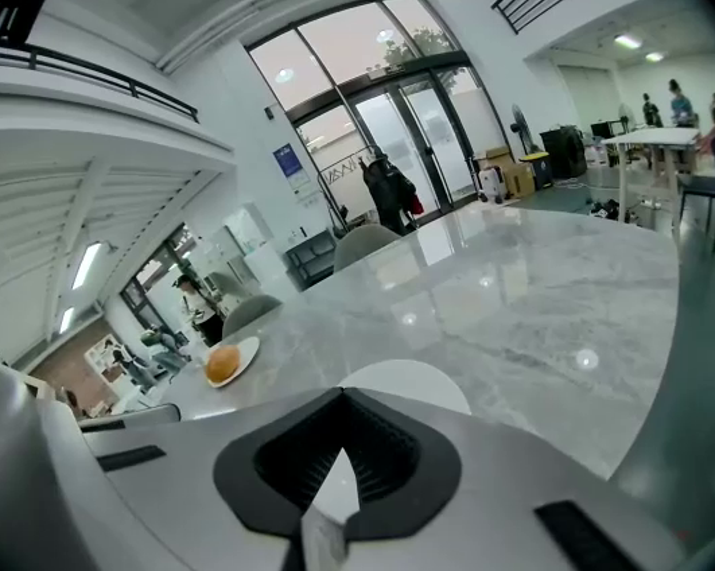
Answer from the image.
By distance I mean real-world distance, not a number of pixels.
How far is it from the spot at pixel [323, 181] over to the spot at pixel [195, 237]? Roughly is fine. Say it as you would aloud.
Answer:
Two hundred thirty-seven centimetres
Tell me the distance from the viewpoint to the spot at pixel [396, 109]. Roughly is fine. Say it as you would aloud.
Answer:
Two hundred seventy-two centimetres
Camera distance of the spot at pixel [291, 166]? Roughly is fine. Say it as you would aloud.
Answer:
Two hundred seventy centimetres
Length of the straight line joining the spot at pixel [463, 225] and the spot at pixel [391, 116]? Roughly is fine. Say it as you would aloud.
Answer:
Three hundred forty-six centimetres
